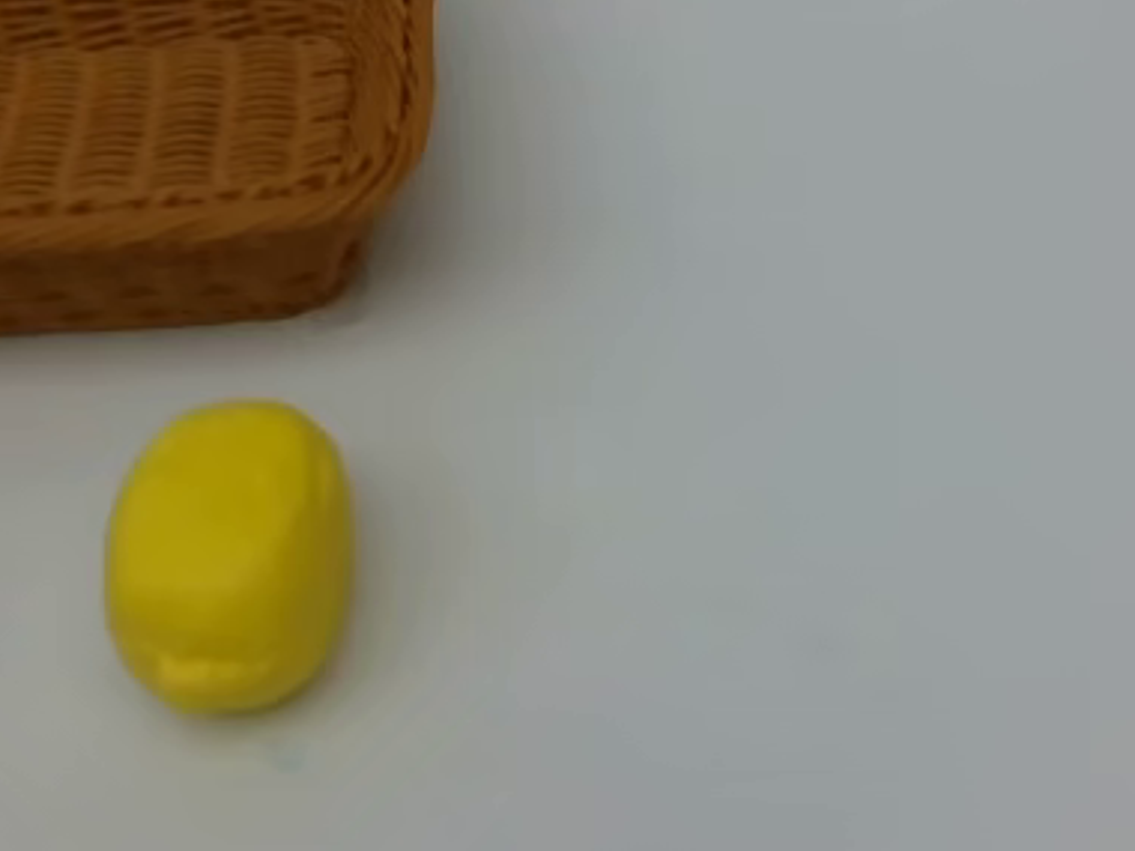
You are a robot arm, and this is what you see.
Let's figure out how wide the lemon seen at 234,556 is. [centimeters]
That'd be about 6.1 cm.
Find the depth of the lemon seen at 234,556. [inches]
I'd estimate 16.5 in.
